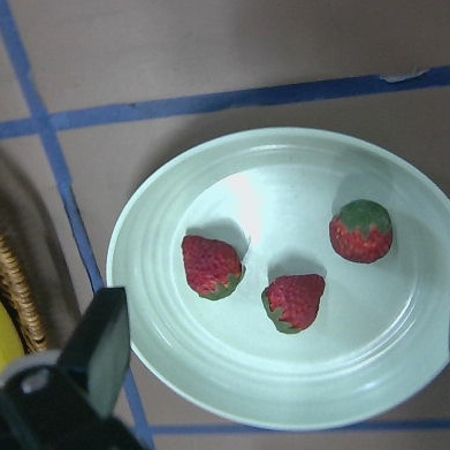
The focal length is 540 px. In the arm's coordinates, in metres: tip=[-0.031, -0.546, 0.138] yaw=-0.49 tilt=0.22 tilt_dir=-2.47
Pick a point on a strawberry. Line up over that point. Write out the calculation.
Strawberry: at (361, 234)
Where the gripper would land: (298, 157)
Offset right in the image: about 0.032 m
Offset up in the image: about -0.033 m
Image right, in the arm's axes = (cos(yaw), sin(yaw)) = (cos(-0.49), sin(-0.49)) = (0.882, -0.471)
Image up, in the arm's axes = (-sin(yaw), cos(yaw)) = (0.471, 0.882)
Move = offset right * image right + offset up * image up = 0.032 * (0.882, -0.471) + (-0.033) * (0.471, 0.882) = (0.013, -0.044) m
Goal = tip + move = (-0.031, -0.546) + (0.013, -0.044) = (-0.018, -0.590) m
Distance to move = sqrt(0.013^2 + (-0.044)^2) = 0.046 m
Lined up already (within 0.02 m)? 0.046 >= 0.02, so no
